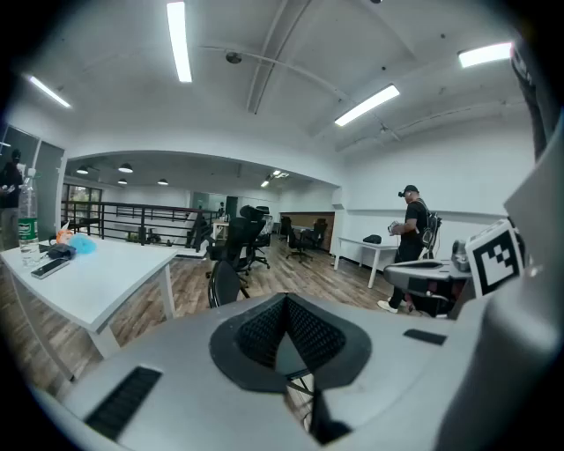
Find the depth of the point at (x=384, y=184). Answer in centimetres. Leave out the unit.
259.6

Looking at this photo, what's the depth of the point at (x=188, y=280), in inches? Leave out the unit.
62.5

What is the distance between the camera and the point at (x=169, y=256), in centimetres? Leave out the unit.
52.9

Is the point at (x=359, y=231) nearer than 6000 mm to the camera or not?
Yep

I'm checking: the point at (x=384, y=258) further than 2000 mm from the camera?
Yep

